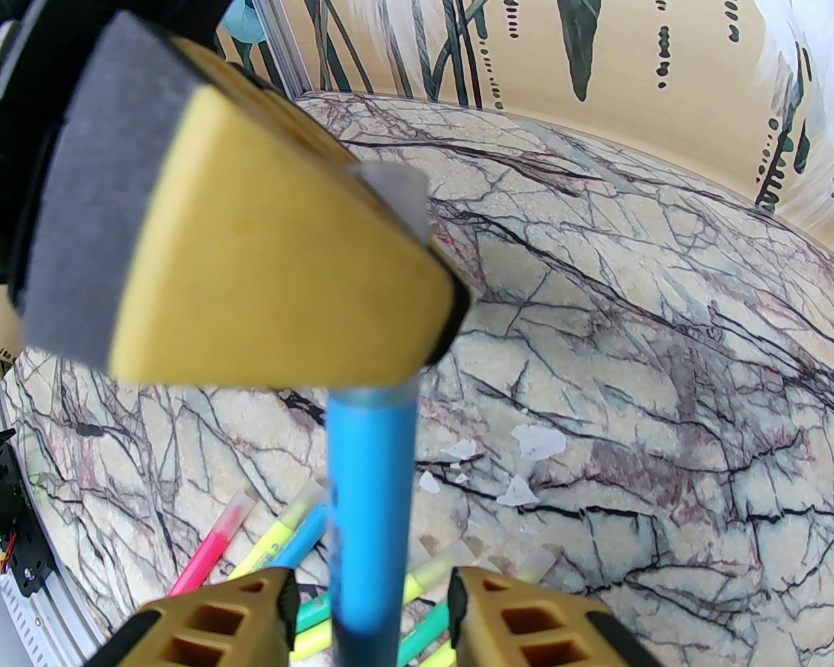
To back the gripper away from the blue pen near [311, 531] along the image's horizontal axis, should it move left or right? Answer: right
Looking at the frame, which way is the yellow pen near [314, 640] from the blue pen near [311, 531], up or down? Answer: down
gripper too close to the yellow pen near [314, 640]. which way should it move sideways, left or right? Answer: right
